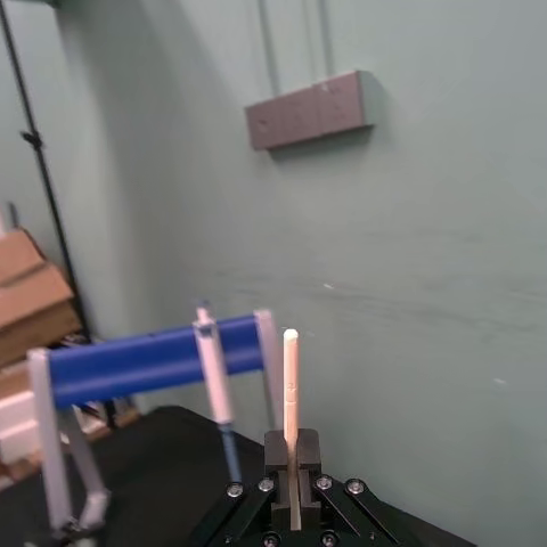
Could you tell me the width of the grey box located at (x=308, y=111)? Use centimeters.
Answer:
9.0 centimeters
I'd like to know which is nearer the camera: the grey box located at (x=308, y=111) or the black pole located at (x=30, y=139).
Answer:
The grey box
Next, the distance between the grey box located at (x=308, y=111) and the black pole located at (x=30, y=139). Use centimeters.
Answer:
67.4 centimeters
